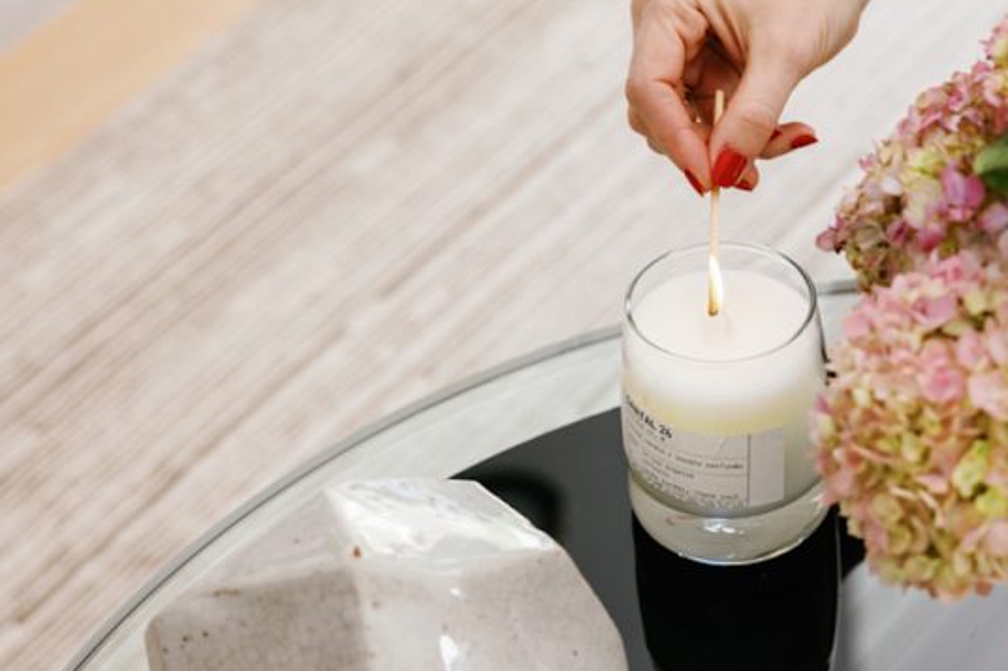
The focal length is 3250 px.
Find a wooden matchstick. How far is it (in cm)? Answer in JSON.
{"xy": [715, 226], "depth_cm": 120.0}
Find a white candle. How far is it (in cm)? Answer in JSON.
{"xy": [721, 403], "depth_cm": 120.0}
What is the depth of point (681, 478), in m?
1.236
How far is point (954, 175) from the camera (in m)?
1.062
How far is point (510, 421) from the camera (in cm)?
140.3
